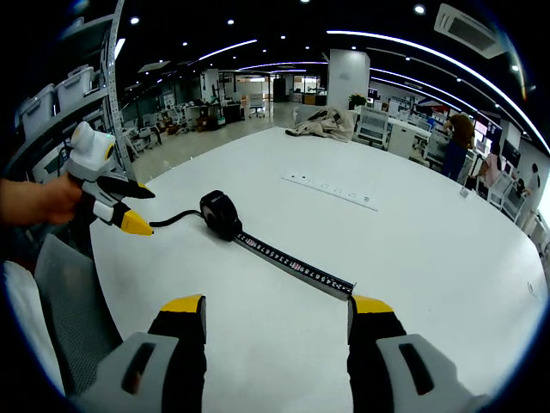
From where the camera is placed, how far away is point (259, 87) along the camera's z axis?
5.012 m

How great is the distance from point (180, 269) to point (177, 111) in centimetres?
559.5

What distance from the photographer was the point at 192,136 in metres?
3.860

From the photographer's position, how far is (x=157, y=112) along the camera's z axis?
3.910 metres

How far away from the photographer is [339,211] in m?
0.426

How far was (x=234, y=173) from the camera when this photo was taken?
58.7cm

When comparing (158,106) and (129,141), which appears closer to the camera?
(129,141)

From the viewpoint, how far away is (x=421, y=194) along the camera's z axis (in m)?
0.499

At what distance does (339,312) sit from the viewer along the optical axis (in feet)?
0.779

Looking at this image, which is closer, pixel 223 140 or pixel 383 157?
pixel 383 157

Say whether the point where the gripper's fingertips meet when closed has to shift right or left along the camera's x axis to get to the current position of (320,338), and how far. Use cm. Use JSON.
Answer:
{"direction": "right", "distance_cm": 5.5}

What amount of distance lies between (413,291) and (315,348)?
0.692 ft

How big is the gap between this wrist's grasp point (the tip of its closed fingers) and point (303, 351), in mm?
147

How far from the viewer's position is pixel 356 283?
254 millimetres

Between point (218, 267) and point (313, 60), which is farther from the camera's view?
point (313, 60)

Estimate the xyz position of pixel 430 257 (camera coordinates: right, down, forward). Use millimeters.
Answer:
(349, 103, 298)

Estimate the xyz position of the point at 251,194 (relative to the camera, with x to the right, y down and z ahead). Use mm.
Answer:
(-72, -50, 487)

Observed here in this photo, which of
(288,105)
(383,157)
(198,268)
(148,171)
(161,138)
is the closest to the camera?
(198,268)

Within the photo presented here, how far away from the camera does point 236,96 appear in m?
4.872

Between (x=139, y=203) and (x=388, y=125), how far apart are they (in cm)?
322.9

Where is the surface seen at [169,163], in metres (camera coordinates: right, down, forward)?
(-1.850, -0.847, 2.636)

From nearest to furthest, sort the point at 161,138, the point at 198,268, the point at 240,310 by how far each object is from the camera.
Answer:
the point at 240,310
the point at 198,268
the point at 161,138

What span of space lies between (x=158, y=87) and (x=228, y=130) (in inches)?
127.01

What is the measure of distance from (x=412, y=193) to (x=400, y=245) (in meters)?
0.295

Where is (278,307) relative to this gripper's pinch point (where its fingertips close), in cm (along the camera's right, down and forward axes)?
(-0.4, 8.2, 12.4)

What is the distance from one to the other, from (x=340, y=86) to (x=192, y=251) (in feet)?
18.663

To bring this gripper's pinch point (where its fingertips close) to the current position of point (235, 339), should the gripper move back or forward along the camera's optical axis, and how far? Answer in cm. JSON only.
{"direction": "forward", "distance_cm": 8.2}
